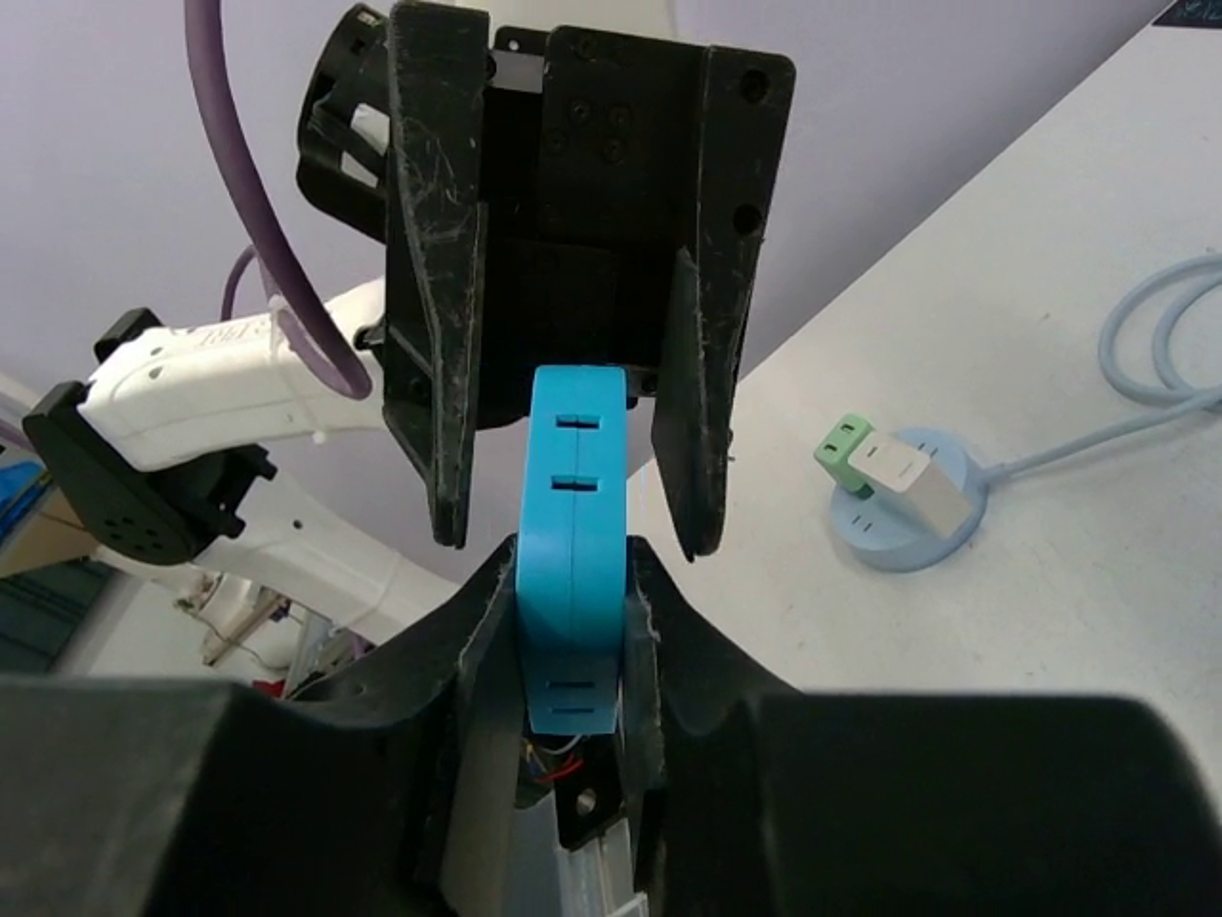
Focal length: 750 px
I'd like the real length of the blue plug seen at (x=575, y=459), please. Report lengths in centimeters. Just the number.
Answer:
6.6
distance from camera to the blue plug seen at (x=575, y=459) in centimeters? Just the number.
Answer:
12.3
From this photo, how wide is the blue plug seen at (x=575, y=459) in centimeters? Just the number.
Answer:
1.6
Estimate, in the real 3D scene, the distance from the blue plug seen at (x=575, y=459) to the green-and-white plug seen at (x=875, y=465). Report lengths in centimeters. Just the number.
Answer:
37.5
